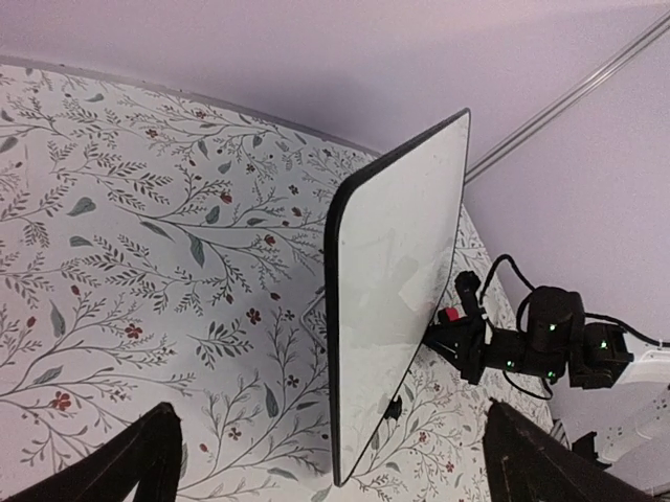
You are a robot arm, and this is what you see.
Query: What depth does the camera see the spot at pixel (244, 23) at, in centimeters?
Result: The spot at pixel (244, 23) has a depth from the camera of 41.3 centimeters.
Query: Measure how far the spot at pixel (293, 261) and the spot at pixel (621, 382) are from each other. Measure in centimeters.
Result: Measured point to point, the spot at pixel (293, 261) and the spot at pixel (621, 382) are 45.5 centimeters apart.
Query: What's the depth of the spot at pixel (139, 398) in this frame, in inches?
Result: Relative to the camera, the spot at pixel (139, 398) sits at a depth of 9.7 inches.
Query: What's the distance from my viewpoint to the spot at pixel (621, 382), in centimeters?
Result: Seen from the camera, the spot at pixel (621, 382) lies at a depth of 32.7 centimeters.
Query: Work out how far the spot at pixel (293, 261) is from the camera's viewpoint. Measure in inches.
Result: Seen from the camera, the spot at pixel (293, 261) lies at a depth of 17.2 inches.
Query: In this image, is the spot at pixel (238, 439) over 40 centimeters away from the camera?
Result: No
